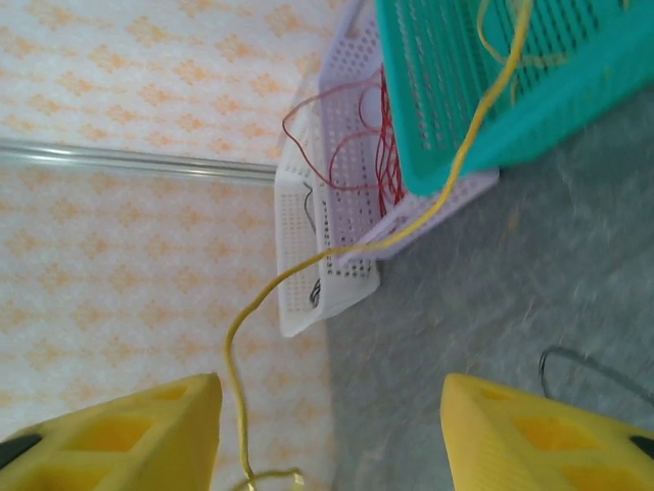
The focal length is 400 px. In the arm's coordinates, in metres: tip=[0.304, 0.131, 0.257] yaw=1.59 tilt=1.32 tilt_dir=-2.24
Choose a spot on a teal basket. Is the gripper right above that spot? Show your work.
Teal basket: pixel (439, 67)
Spot straight below the gripper: right of the image
Offset right in the image ≈ -0.182 m
Offset up in the image ≈ 0.249 m
Image right, in the arm's axes = (cos(yaw), sin(yaw)) = (cos(1.59), sin(1.59)) = (-0.019, 1.000)
Image up, in the arm's axes = (-sin(yaw), cos(yaw)) = (-1.000, -0.019)
Move = offset right * image right + offset up * image up = -0.182 * (-0.019, 1.000) + 0.249 * (-1.000, -0.019) = (-0.246, -0.187) m
New position = tip + move = (0.304, 0.131) + (-0.246, -0.187) = (0.058, -0.056) m
Distance to move = sqrt((-0.246)^2 + (-0.187)^2) = 0.309 m
Lined up (within 0.02 m)? 0.309 >= 0.02, so no
